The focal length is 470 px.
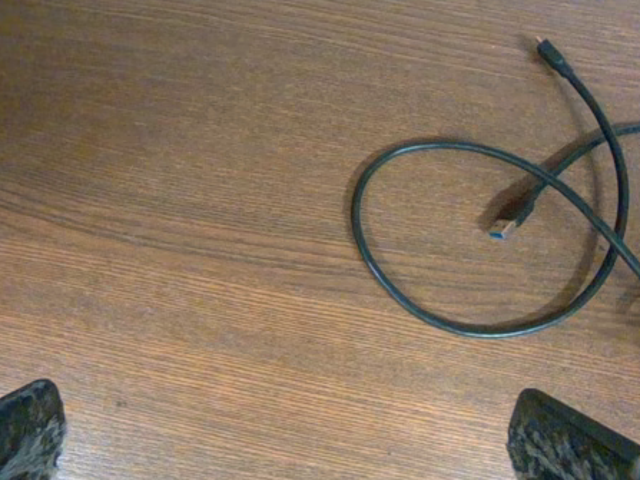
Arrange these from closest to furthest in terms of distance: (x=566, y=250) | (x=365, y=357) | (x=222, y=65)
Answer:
1. (x=365, y=357)
2. (x=566, y=250)
3. (x=222, y=65)

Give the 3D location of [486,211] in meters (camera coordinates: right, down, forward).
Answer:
(0.107, -0.019, 0.307)

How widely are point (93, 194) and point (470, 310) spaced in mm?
254

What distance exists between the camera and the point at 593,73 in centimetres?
33.3

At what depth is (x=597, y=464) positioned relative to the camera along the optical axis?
73 mm

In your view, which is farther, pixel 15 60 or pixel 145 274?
pixel 15 60

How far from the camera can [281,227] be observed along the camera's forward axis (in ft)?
0.984

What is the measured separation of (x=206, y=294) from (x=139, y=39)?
19.3 cm

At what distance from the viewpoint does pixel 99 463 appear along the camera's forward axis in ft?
0.862

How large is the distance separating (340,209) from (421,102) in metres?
0.096

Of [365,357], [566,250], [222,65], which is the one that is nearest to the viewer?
[365,357]

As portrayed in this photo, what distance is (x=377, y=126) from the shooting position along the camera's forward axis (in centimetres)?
31.9

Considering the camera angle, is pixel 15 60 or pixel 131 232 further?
pixel 15 60

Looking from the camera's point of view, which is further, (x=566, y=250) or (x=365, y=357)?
(x=566, y=250)

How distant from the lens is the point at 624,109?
327 mm

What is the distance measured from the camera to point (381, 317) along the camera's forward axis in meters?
0.288

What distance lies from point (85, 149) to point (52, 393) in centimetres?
26.2

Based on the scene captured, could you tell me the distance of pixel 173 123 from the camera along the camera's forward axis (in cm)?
31.5

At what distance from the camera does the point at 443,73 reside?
33.0 cm

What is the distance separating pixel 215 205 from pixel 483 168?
17.8cm

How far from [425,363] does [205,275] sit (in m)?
0.146

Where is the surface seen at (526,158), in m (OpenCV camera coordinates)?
(0.137, -0.054, 0.317)

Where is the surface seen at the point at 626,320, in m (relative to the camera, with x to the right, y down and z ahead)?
(0.188, 0.049, 0.293)
